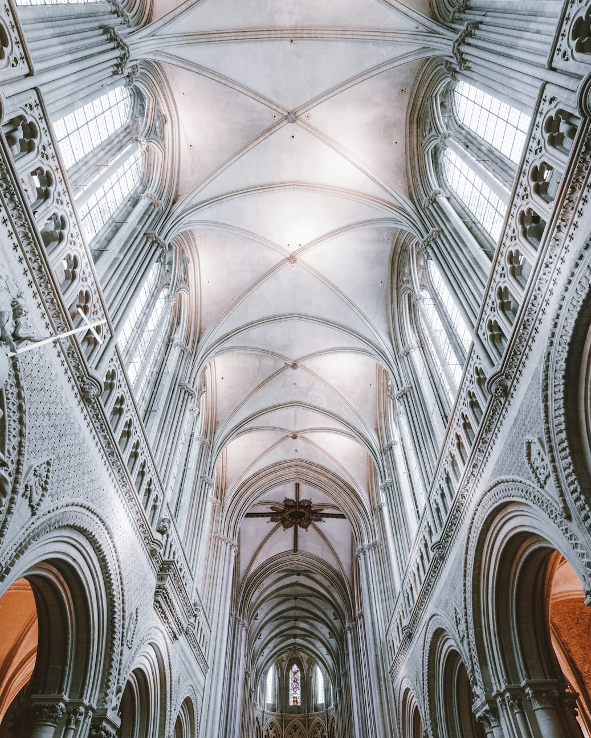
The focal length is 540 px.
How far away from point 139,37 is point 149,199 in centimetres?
372

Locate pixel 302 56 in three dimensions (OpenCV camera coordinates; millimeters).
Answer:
(203, -8626, 14859)

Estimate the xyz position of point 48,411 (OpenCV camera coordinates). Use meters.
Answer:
(-3.52, 0.61, 7.65)

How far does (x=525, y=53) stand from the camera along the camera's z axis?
916 centimetres

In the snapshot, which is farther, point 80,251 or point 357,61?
point 357,61

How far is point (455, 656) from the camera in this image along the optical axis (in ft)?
40.8

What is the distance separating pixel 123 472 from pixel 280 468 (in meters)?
16.7

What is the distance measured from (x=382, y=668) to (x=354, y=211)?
53.4ft

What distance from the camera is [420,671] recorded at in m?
14.3

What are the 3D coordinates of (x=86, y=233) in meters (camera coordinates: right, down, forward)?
(-4.36, -2.82, 11.19)

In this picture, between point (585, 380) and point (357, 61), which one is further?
point (357, 61)

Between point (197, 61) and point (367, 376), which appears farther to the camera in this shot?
point (367, 376)

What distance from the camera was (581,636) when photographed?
13146 mm

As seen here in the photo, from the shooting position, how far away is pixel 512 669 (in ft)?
30.8

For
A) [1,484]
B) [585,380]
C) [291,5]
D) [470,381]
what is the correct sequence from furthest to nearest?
[291,5] → [470,381] → [585,380] → [1,484]

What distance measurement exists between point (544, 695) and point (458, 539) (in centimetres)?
315

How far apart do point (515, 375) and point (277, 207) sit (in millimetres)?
11481

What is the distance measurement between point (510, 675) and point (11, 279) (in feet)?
33.3

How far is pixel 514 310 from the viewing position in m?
9.48

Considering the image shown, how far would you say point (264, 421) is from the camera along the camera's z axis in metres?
24.5

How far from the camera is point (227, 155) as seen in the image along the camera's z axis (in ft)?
53.8

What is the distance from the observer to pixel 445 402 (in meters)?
13.4

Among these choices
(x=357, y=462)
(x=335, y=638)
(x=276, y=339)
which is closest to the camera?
(x=276, y=339)
